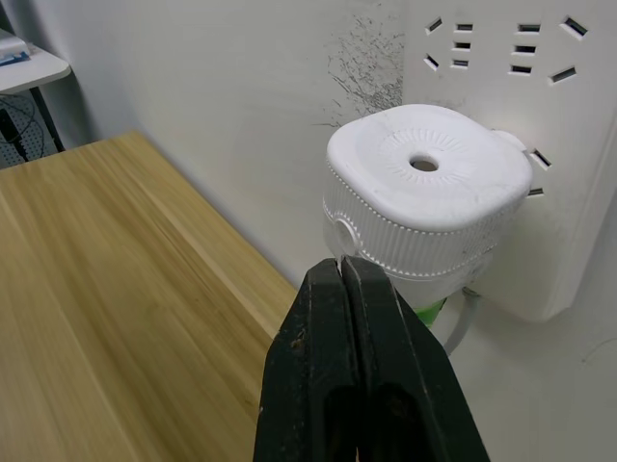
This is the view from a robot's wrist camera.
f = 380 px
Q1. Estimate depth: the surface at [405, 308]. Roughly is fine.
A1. About 7 centimetres.

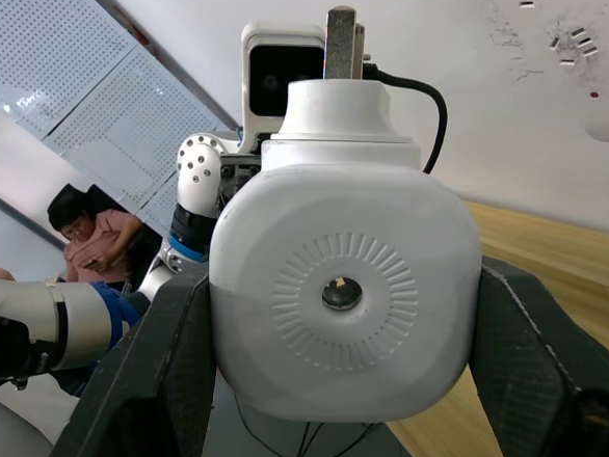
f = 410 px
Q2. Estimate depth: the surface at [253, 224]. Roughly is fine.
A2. About 8 centimetres.

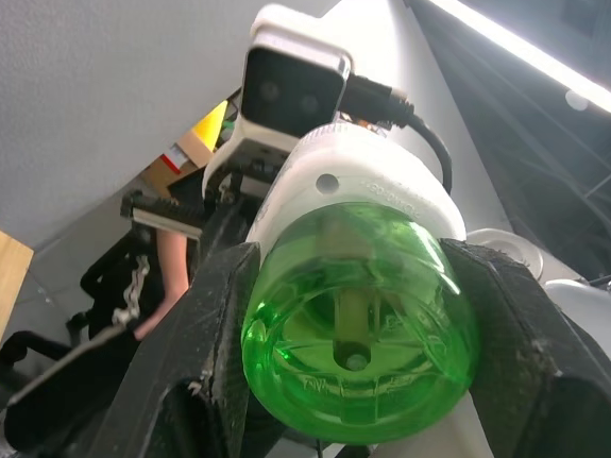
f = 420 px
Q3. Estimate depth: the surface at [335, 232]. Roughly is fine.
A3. About 9 centimetres.

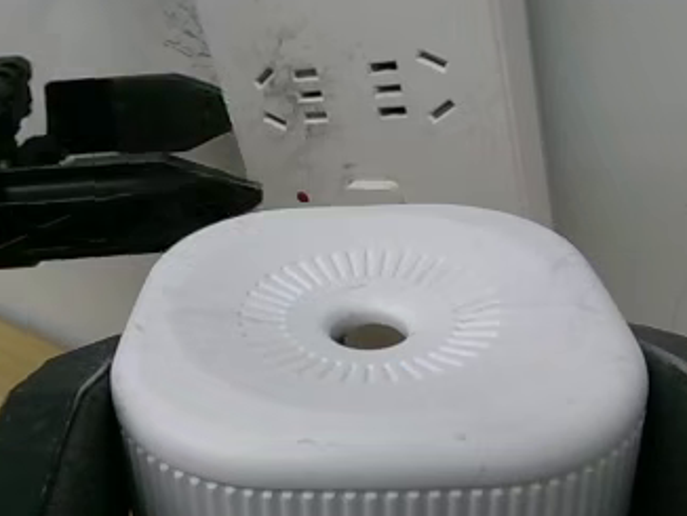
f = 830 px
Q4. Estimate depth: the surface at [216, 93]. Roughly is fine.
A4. About 29 centimetres.

